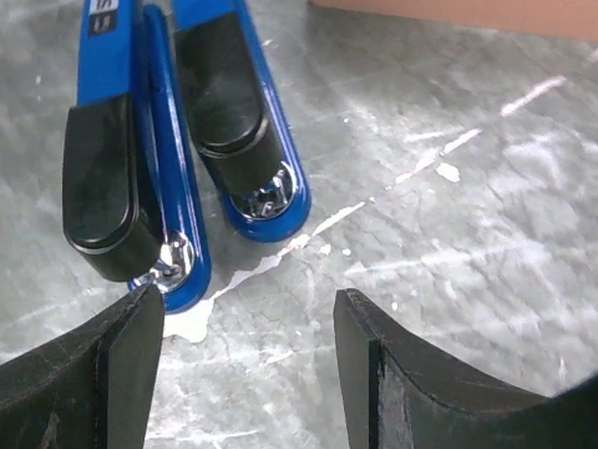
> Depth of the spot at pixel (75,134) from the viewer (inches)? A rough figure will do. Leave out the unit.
8
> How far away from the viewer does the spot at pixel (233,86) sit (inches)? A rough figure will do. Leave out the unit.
7
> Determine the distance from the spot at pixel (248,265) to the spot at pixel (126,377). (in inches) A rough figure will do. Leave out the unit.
5
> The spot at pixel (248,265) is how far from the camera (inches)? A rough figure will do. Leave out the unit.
9
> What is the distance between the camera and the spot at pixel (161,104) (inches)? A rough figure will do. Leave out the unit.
9
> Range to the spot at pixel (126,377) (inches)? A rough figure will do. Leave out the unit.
4
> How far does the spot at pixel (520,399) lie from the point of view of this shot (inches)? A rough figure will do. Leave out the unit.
3
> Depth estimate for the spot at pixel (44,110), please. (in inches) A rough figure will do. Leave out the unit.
10
